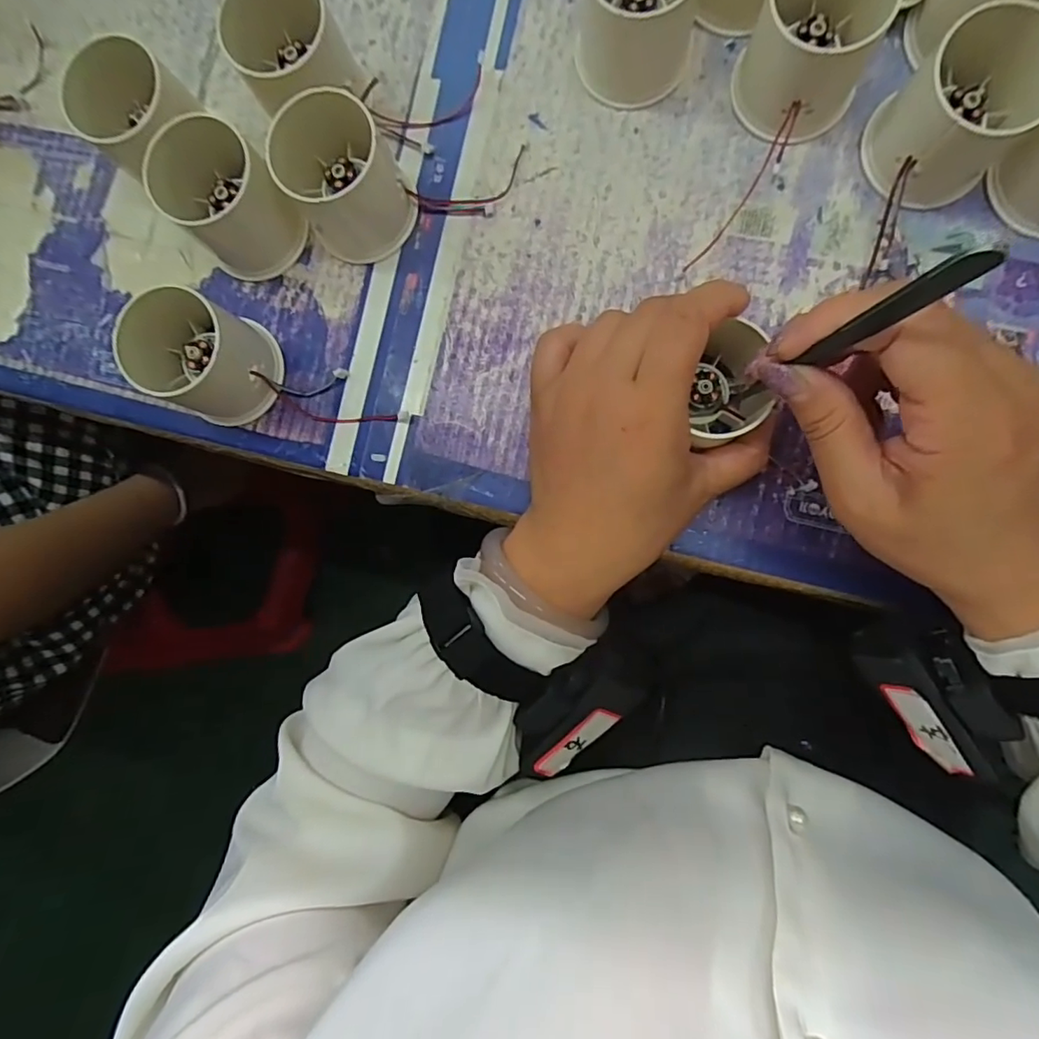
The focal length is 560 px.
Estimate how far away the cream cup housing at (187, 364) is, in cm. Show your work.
Endpoints: (114, 326), (276, 397)
Physical size ≈ 8.6 cm
Size in pixels = √((276 - 114)² + (397 - 326)²) = 177 px
Distance = focal length × physical size / size in pixels = 560 × 8.6 / 177 = 27.2 cm
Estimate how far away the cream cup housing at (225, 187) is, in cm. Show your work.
Endpoints: (158, 131), (293, 265)
Physical size ≈ 9.3 cm
Size in pixels = √((293 - 158)² + (265 - 131)²) = 190 px
Distance = focal length × physical size / size in pixels = 560 × 9.3 / 190 = 27.4 cm
